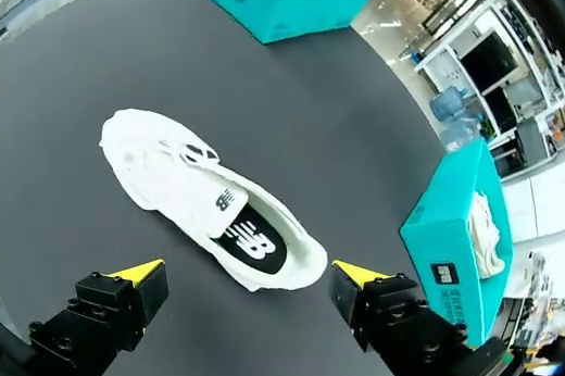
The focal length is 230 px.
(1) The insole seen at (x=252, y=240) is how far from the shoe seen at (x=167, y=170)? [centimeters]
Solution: 11.7 cm
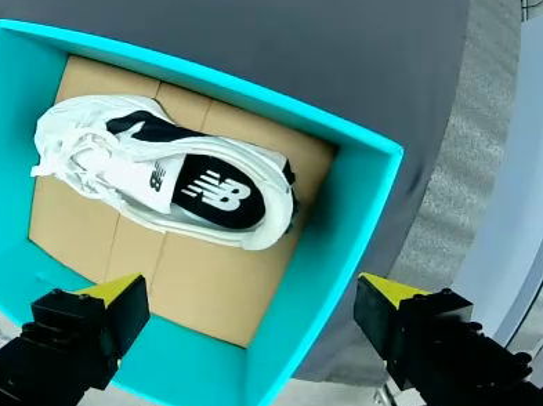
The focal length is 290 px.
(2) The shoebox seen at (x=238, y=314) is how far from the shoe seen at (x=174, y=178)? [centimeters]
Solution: 21.0 cm
